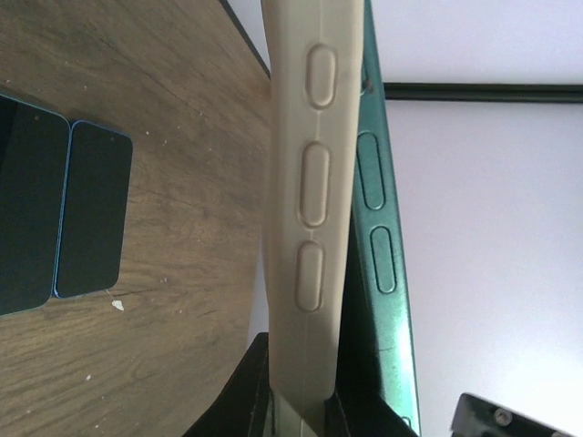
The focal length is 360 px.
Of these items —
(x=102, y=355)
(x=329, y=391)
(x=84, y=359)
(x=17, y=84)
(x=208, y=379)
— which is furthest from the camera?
(x=208, y=379)

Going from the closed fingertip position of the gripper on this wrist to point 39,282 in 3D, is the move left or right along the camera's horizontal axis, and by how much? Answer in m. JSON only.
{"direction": "left", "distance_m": 0.193}

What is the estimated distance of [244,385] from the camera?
63 mm

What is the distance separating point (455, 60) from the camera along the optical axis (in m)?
0.656

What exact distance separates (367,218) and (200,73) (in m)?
0.480

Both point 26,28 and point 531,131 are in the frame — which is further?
point 531,131

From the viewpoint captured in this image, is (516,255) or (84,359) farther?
(516,255)

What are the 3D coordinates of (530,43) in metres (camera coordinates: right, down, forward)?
(0.386, -0.292, 0.578)

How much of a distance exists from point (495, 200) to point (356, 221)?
76.9 centimetres

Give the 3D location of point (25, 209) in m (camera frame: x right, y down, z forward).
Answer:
(-0.191, -0.008, 0.250)

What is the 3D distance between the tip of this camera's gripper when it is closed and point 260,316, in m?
0.732

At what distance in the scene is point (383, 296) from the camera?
61 millimetres

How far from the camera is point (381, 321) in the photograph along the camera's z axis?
0.062 metres

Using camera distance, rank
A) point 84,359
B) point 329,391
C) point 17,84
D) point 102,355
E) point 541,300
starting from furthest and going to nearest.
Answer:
point 541,300, point 102,355, point 84,359, point 17,84, point 329,391

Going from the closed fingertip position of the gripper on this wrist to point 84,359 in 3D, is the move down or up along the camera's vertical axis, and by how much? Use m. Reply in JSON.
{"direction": "down", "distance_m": 0.092}

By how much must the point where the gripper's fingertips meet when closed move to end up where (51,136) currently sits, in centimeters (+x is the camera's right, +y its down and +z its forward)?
(-18.1, -9.8, 16.6)

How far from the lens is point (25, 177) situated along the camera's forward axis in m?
0.247

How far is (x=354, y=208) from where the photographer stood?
6.0 cm

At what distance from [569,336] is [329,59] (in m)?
0.830

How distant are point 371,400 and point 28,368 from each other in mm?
317

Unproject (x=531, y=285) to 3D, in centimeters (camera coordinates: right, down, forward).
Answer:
(45.8, 12.4, 68.5)

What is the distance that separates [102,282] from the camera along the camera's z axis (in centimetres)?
32.7

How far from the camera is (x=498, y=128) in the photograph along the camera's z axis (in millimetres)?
732

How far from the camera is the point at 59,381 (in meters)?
0.301

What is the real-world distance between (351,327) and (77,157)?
0.297 metres

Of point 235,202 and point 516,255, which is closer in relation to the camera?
point 235,202

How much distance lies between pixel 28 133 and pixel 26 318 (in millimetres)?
138
